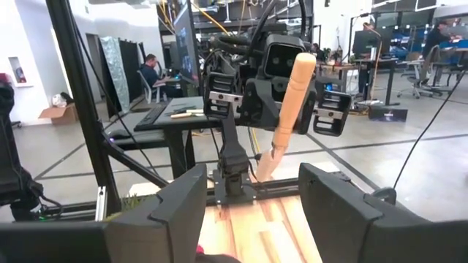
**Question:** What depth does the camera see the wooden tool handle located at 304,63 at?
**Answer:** About 19.1 centimeters from the camera.

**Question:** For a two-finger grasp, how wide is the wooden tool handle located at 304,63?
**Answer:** 1.7 centimeters

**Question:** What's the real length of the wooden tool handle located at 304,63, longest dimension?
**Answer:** It comes to about 9.3 centimeters.

